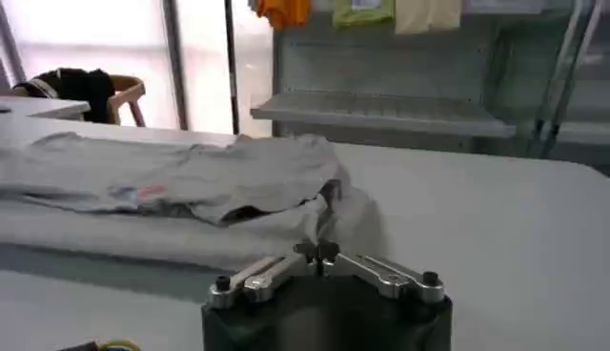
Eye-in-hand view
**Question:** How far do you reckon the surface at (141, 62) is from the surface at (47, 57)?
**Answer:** Approximately 0.7 metres.

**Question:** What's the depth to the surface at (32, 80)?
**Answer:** Approximately 1.6 metres.

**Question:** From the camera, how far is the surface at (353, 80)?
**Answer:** Approximately 1.4 metres.

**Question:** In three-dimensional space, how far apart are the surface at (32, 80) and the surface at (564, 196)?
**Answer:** Approximately 2.1 metres.

